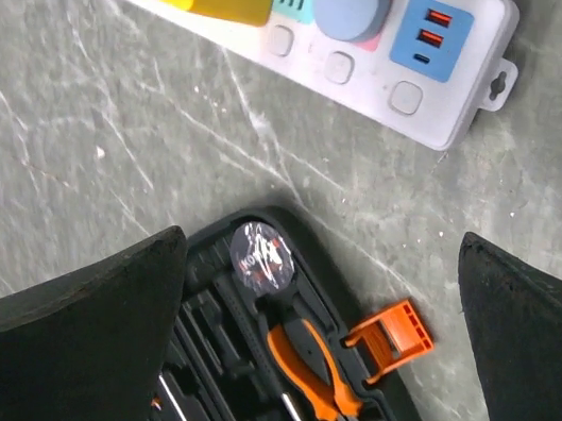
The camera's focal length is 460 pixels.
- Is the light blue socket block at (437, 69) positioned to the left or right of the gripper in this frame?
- Right.
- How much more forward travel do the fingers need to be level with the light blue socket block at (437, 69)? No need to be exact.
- 10 cm.
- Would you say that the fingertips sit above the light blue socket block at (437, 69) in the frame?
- No.
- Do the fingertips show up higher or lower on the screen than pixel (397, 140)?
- Lower.
